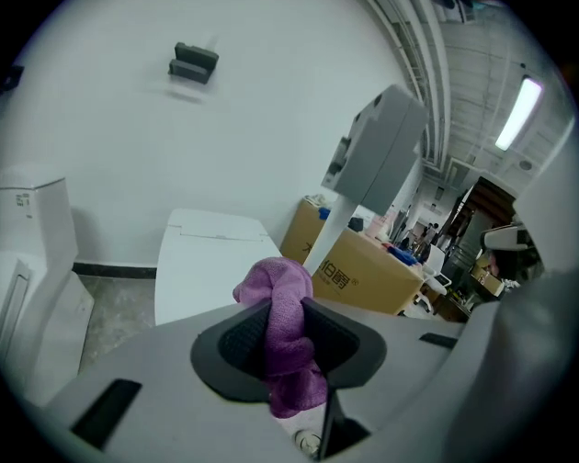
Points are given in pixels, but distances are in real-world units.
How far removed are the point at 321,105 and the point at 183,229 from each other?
93.5 cm

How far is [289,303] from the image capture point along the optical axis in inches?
3.72

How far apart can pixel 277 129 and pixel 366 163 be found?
2.310ft

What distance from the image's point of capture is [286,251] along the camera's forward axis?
39.53 inches

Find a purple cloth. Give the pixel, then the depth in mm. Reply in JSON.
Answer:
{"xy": [286, 311], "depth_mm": 90}

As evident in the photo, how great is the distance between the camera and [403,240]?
4.639 m

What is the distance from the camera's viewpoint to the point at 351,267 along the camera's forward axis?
62.7 centimetres

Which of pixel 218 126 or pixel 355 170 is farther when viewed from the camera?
pixel 218 126

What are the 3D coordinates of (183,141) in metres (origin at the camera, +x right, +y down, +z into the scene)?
(-0.429, -0.366, 0.422)

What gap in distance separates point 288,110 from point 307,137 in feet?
0.617

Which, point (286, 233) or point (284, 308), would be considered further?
point (286, 233)

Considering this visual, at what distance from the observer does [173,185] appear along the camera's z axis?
482mm

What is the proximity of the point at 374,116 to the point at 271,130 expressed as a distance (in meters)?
0.684

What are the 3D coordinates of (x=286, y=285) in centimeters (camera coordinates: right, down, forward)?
(-0.2, 4.2, 10.5)

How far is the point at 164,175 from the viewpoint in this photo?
441mm

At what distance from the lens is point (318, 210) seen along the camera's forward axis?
80.9 cm

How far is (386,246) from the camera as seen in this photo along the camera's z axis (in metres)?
0.767

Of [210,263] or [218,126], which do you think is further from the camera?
[218,126]
